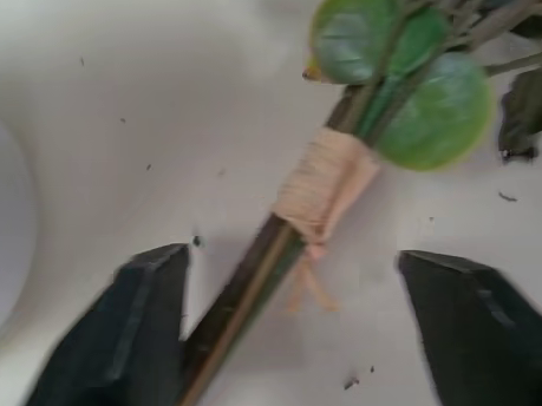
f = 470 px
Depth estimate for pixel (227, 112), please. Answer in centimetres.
About 12.8 cm.
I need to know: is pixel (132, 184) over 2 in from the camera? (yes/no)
Yes
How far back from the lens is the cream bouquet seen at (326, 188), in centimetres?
That's 9.7 cm.
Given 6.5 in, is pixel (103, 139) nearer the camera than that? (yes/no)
Yes
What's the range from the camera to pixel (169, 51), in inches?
Maybe 5.2 in.
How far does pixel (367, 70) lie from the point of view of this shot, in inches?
Pixel (367, 70) sits about 4.0 in away.
